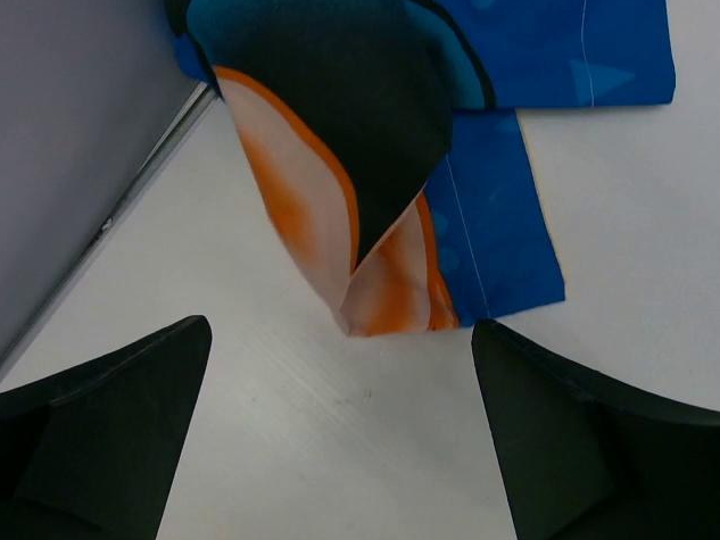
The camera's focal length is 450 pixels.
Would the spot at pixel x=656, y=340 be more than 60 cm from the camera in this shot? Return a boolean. False
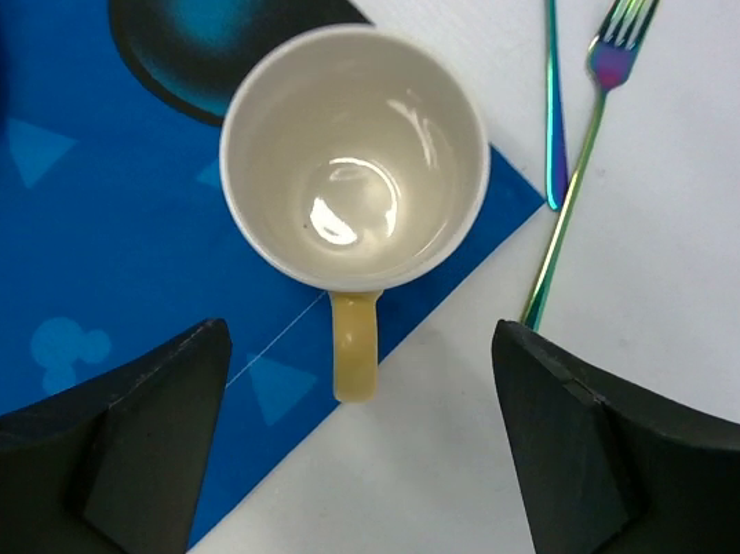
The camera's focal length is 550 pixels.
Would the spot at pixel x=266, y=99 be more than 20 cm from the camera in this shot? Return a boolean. False
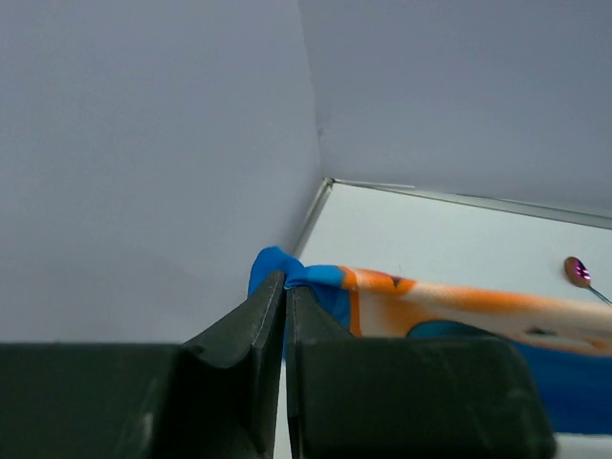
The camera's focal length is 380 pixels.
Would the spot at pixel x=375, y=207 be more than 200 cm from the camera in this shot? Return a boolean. False
